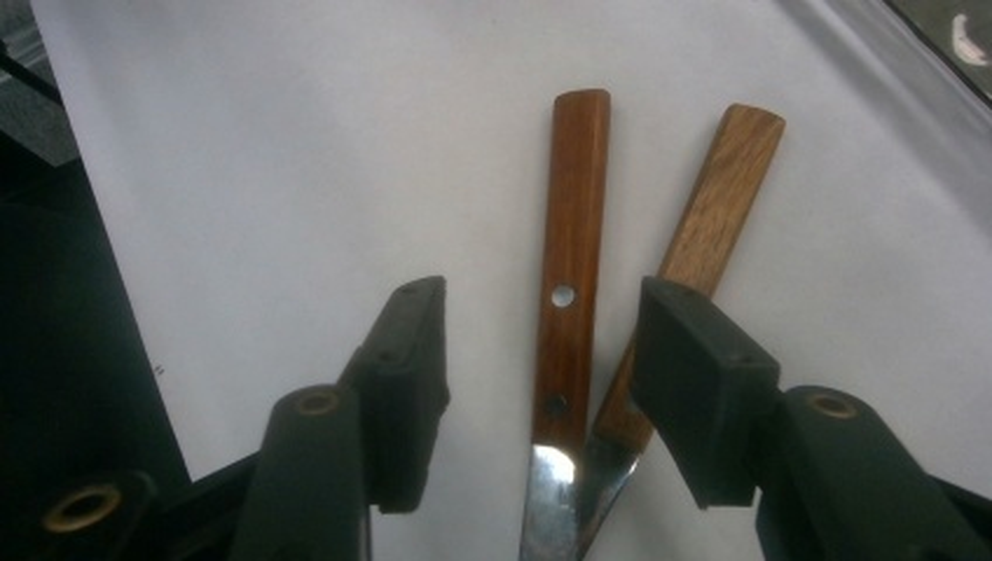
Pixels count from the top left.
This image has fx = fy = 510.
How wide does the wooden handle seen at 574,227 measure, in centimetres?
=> about 1.3 cm
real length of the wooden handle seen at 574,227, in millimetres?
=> about 96 mm
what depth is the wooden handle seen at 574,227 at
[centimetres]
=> about 13.4 cm
